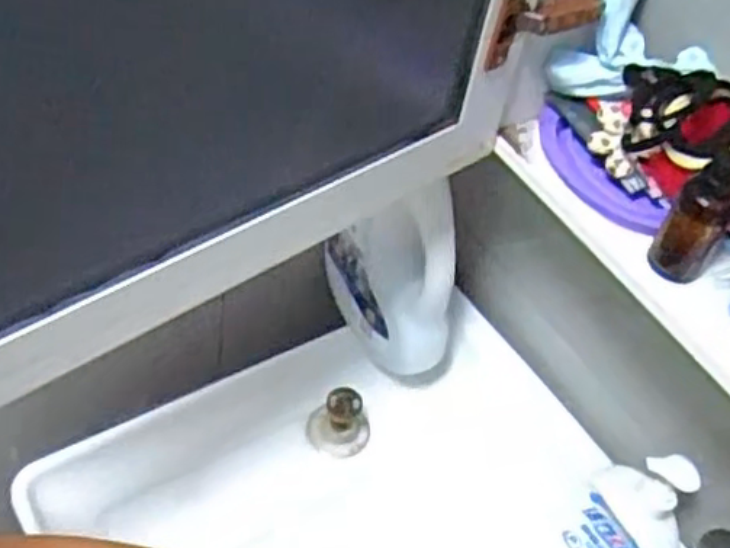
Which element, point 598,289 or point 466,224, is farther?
point 466,224

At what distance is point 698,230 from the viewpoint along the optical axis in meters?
0.550

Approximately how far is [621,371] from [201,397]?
0.398 meters

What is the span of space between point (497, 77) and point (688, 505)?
16.08 inches

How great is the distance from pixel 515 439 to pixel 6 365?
535mm

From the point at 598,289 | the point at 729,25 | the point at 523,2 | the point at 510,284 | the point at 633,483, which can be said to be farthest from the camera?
the point at 510,284

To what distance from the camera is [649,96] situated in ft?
1.954

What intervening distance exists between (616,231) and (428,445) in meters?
0.352

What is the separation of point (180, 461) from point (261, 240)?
0.387 m

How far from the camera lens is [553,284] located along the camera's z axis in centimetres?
86.6

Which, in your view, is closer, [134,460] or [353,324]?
[134,460]

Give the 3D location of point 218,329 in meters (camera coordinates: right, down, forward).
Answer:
(-0.149, 0.055, 0.922)

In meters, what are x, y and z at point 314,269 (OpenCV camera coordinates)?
(-0.051, -0.005, 0.915)

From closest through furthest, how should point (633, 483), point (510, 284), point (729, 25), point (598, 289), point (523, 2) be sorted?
1. point (523, 2)
2. point (729, 25)
3. point (633, 483)
4. point (598, 289)
5. point (510, 284)

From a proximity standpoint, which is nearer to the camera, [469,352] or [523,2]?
[523,2]

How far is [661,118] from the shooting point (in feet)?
1.889

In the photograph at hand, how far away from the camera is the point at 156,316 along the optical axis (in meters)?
0.515

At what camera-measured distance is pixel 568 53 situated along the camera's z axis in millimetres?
623

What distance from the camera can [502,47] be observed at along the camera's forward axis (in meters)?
0.580

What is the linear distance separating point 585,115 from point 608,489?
32.3cm

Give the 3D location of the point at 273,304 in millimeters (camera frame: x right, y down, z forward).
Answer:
(-94, 31, 926)

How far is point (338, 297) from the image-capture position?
3.002 ft

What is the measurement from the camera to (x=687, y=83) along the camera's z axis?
57.0 cm
